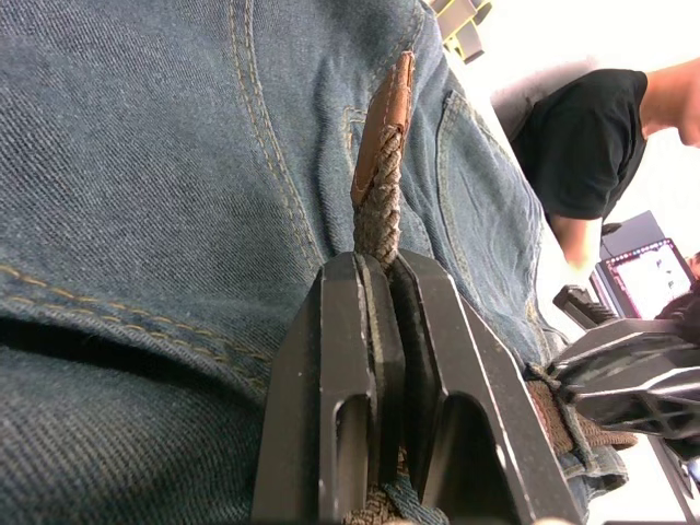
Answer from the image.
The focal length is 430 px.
Q: Can you tell how far the braided belt near x=381, y=208 is from the camera?
[A] 19 centimetres
[B] 4 centimetres
[C] 9 centimetres
A: C
Q: How far would I have to move to get from the surface at x=30, y=212 to the braided belt near x=381, y=208 in a straight line?
[A] 4 centimetres
[B] 11 centimetres
[C] 7 centimetres
A: C
Q: How far away does the surface at x=368, y=170 sit from the point where this was shot?
[A] 2 centimetres
[B] 10 centimetres
[C] 5 centimetres
[D] 1 centimetre
A: B
Q: Relative to the camera, is the surface at x=221, y=53 farther off than the surface at x=30, y=212?
[A] No
[B] Yes
A: B
Q: Which of the surface at x=225, y=136 and the surface at x=286, y=103 is at the front, depth-wise?
[A] the surface at x=286, y=103
[B] the surface at x=225, y=136
A: B
Q: Can you tell if the surface at x=26, y=25 is closer to the camera than the surface at x=321, y=193?
[A] Yes
[B] No
A: A
Q: Length of the straight line joining the surface at x=286, y=103 and the surface at x=225, y=136?
[A] 2 centimetres
[B] 4 centimetres
A: B
